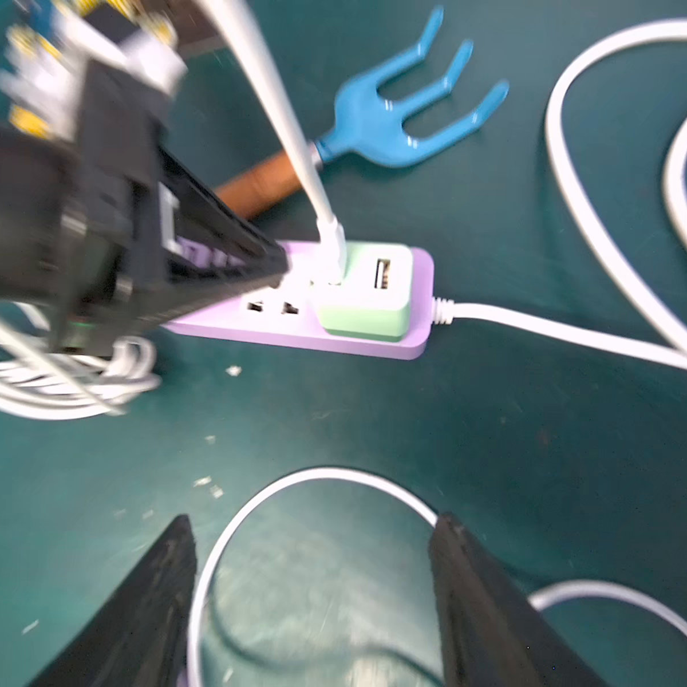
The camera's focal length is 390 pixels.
If the gripper slid straight sideways into the purple plastic power strip @ (226, 320), which side of the purple plastic power strip @ (226, 320), as the camera sees it, would not take the hit, right or left?
1. right
2. left
Answer: 2. left
Would the purple plastic power strip @ (226, 320) mostly fit inside a crop of the image's left half?
1. no
2. yes
Answer: 2. yes
Cropping away the upper part of the picture bit by bit, which of the wooden handle @ (268, 182) or the purple plastic power strip @ (226, 320) is the last to remain?
1. the wooden handle
2. the purple plastic power strip
Answer: 2. the purple plastic power strip
